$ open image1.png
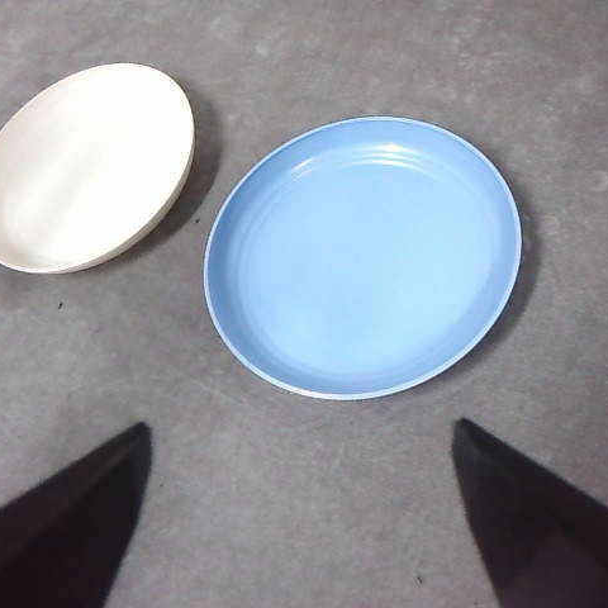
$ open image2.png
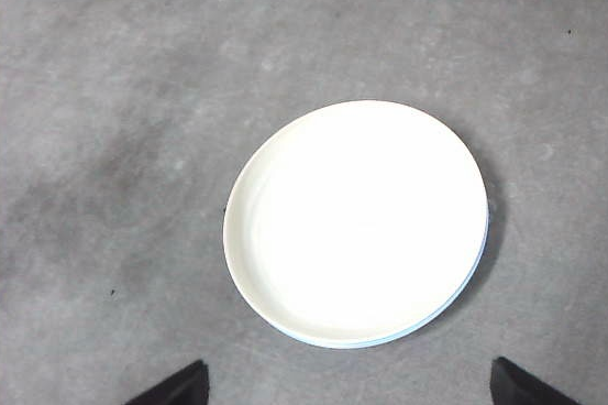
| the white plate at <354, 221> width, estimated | 20.3 cm |
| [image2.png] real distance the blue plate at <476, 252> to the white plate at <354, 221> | 10.5 cm |
